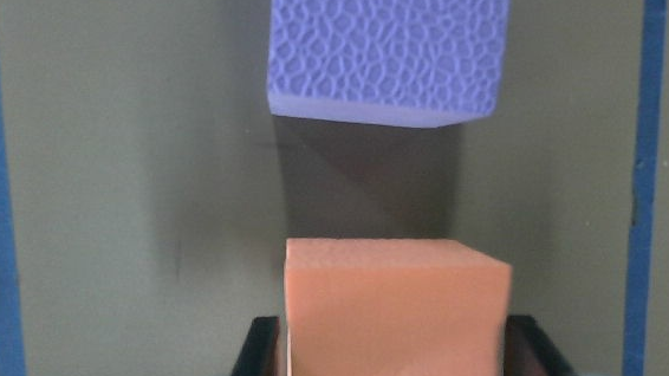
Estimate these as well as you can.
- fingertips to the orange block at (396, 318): 16 millimeters
